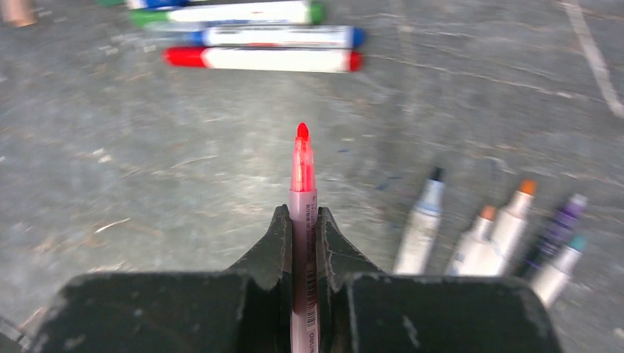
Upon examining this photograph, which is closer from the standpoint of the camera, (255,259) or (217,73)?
(255,259)

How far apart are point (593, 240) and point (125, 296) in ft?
0.73

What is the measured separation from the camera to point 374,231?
0.20 m

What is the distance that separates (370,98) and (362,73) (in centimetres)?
1.5

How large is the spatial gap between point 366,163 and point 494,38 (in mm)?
93

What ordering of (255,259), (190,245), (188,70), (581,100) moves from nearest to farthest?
1. (255,259)
2. (581,100)
3. (188,70)
4. (190,245)

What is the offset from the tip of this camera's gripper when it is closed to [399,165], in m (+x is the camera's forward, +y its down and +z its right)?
(0.039, -0.024, 0.055)

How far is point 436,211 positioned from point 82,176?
10.27 inches

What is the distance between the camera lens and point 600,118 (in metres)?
0.16

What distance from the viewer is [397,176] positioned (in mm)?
190

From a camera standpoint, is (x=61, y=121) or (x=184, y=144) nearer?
(x=184, y=144)

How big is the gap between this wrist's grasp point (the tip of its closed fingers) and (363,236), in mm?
67

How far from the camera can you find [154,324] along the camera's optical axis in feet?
0.10

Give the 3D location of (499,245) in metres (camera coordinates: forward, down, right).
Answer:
(0.176, 0.038, 0.105)

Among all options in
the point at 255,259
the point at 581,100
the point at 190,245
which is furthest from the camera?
the point at 190,245

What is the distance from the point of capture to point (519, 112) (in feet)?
0.55

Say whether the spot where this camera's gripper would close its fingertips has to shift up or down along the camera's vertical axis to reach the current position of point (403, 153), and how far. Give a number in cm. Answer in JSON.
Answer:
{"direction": "up", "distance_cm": 3.1}

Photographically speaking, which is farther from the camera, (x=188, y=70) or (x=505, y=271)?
(x=188, y=70)

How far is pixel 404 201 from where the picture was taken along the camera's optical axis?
0.629ft

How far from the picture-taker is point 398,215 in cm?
19.4

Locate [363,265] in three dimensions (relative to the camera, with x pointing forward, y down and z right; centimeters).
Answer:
(8.2, 2.3, 1.4)

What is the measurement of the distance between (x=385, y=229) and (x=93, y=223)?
23.0 cm

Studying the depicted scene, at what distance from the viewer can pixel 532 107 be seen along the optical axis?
166 mm

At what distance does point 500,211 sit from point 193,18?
212 mm

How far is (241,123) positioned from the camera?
207 mm

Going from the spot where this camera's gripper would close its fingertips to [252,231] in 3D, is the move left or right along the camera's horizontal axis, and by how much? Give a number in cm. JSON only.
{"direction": "left", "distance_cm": 3.8}

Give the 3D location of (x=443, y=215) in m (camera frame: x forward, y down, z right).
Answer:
(0.188, 0.023, 0.079)
